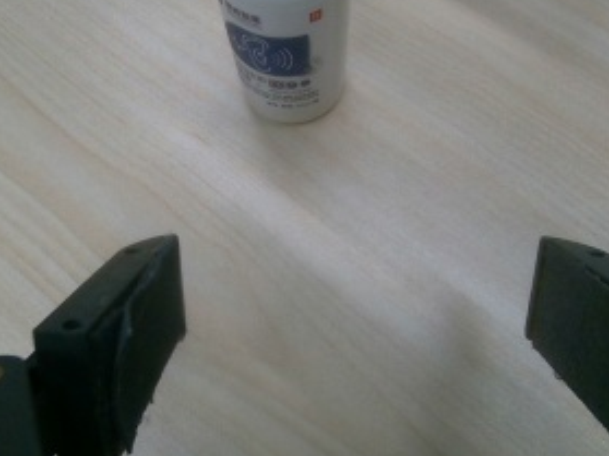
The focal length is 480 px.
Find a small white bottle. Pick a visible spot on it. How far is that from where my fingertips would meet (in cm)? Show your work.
Where the fingertips would meet: pixel (348, 256), depth ≈ 11.2 cm
Small white bottle: pixel (284, 5), depth ≈ 9.4 cm
Ahead = object depth - fingertip depth = 9.4 - 11.2 = -1.8 cm
Right of the fingertips ≈ -1.4 cm
Down from the fingertips ≈ -5.1 cm
Total distance = √(ahead² + right² + down²) = √((-1.8)² + (-1.4)² + (-5.1)²) = 5.6 cm
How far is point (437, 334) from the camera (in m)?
0.12
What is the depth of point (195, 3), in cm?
15.3
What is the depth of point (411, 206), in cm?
13.1
